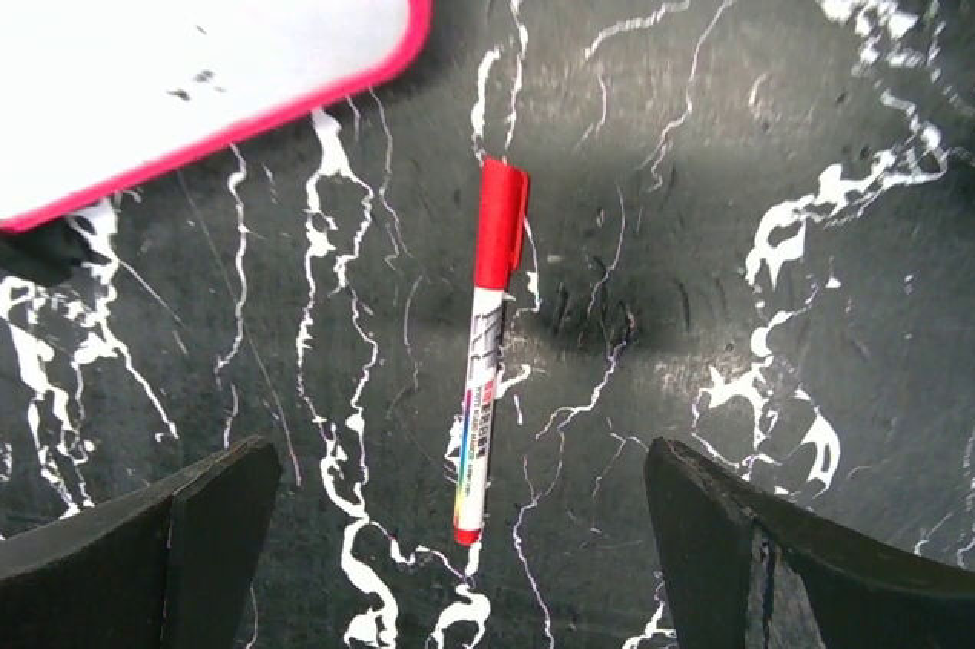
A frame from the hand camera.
If I flick the blank whiteboard seen at (28, 103) sideways toward whichever left-or-right border of the image is farthest, does it go left or right? Answer: right
If the robot kept only the left half of the image, would the part of the blank whiteboard seen at (28, 103) still be visible? Answer: yes
